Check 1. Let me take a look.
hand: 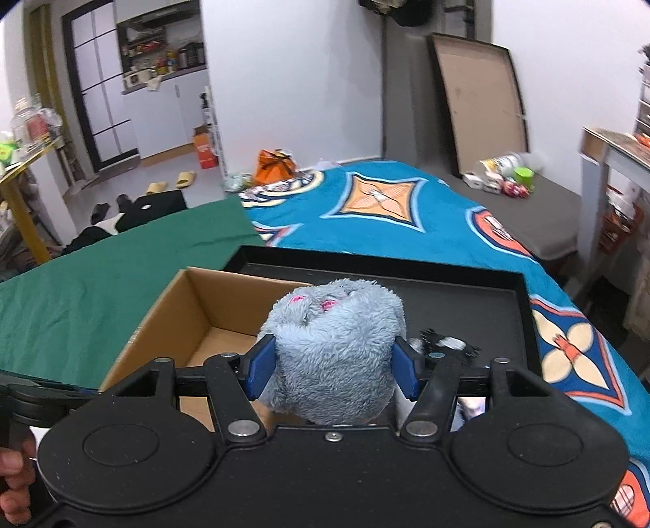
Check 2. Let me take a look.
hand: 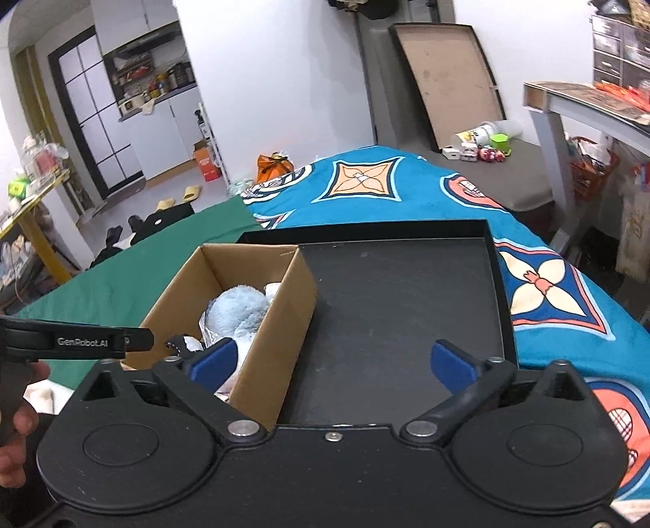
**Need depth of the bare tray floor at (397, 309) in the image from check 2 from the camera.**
368 mm

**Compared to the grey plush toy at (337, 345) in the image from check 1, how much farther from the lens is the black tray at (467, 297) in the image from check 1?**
246 mm

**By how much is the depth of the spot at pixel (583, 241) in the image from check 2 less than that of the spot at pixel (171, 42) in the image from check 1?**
1314 mm

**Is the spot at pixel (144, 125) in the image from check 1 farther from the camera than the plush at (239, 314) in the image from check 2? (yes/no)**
Yes

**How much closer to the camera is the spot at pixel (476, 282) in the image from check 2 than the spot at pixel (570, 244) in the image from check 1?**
123 mm

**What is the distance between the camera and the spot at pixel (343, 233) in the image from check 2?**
477 mm

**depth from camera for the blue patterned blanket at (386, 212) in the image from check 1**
547 mm

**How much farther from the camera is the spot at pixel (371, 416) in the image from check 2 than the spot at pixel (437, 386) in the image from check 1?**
200 mm

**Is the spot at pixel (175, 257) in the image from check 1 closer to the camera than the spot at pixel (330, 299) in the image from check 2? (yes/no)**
No

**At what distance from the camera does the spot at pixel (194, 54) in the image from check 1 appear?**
1983 mm

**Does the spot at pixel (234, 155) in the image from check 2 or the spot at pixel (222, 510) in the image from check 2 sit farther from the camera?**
The spot at pixel (234, 155) in the image from check 2

